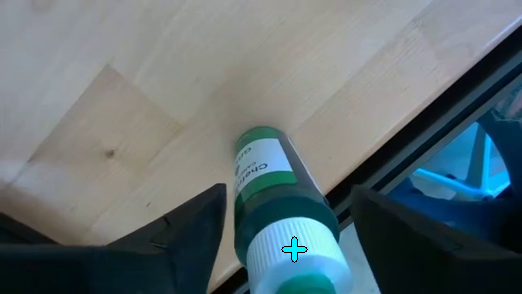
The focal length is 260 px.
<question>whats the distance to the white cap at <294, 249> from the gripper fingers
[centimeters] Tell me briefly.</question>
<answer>Estimated at 4.6 centimeters.</answer>
